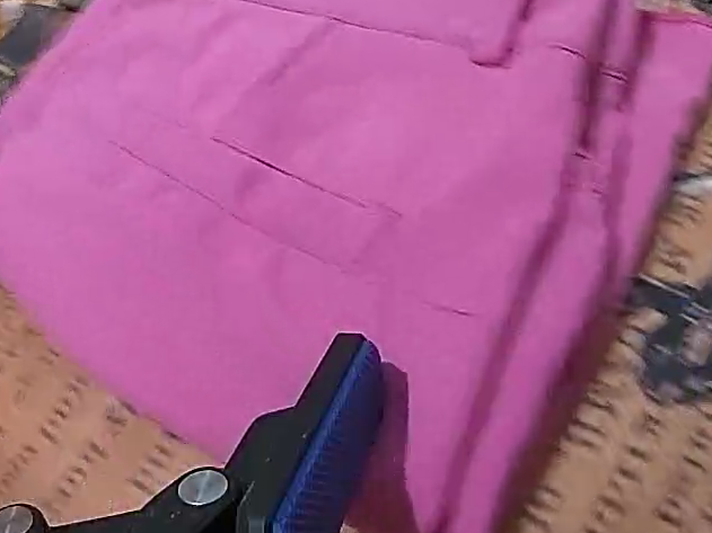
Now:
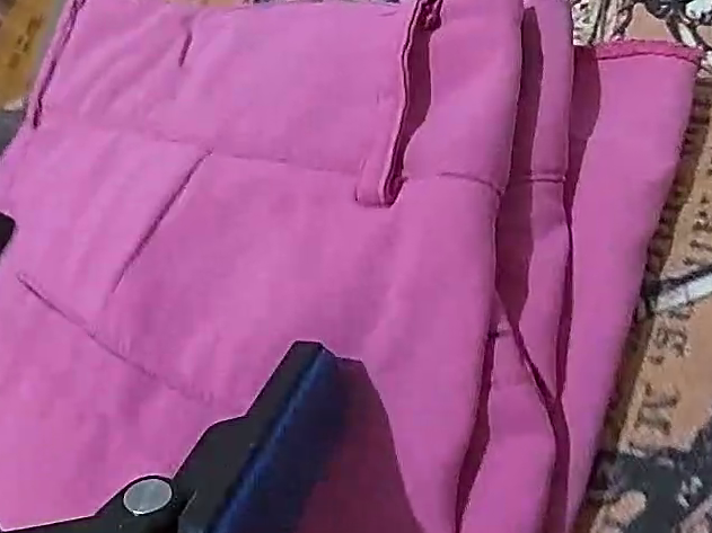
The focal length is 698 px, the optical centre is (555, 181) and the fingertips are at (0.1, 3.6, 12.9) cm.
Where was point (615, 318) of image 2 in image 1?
[655, 183]
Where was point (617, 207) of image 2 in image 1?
[662, 112]
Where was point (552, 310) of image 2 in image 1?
[610, 165]
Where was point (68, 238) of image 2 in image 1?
[182, 72]
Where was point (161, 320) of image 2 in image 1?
[286, 128]
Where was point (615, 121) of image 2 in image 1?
[664, 60]
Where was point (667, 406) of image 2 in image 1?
[683, 255]
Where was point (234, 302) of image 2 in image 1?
[358, 120]
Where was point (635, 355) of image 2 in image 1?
[663, 216]
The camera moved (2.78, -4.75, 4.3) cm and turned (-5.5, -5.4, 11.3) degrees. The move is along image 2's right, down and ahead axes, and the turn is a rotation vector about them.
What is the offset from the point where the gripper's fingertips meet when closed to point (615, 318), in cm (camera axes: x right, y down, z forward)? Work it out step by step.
Same point in image 1: (655, 183)
Lens distortion: small
With the camera's turn undone = (655, 183) rotated by (5.5, 5.4, -11.3) degrees = (715, 89)
Parallax in y = 89 − 318 = -229 px
Pixels from centre = 89 − 181 = -92 px
Depth = (focal length × move down − pixels from centre × move ahead) / parallax = (698 × (-4.75) − (-92) × 4.3) / (-229) = (-3315.5 − (-395.6)) / (-229) = -2919.9 / (-229) = 12.8 cm
Right of the camera = (x − centre x) × depth / focal length = (615 − 555) × 12.8 / 698 = 1.1 cm
Down from the camera = (y − centre y) × depth / focal length = (318 − 181) × 12.8 / 698 = 2.5 cm
Offset = (right, down, depth) − fingertips = (1.1, 2.5, 12.8) − (0.1, 3.6, 12.9) = (1.0, -1.1, -0.1) cm
Between the fingers? maybe
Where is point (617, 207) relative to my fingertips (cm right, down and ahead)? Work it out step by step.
Same point in image 1: (662, 112)
Lens distortion: small
With the camera's turn undone = (662, 112) rotated by (5.5, 5.4, -11.3) degrees = (709, 15)
Parallax in y = 15 − 207 = -192 px
Pixels from centre = 15 − 181 = -166 px
Depth = (focal length × move down − pixels from centre × move ahead) / parallax = (698 × (-4.75) − (-166) × 4.3) / (-192) = (-3315.5 − (-713.8)) / (-192) = -2601.7 / (-192) = 13.6 cm
Right of the camera = (x − centre x) × depth / focal length = (617 − 555) × 13.6 / 698 = 1.2 cm
Down from the camera = (y − centre y) × depth / focal length = (207 − 181) × 13.6 / 698 = 0.5 cm
Offset = (right, down, depth) − fingertips = (1.2, 0.5, 13.6) − (0.1, 3.6, 12.9) = (1.1, -3.1, 0.7) cm
Between the fingers? no
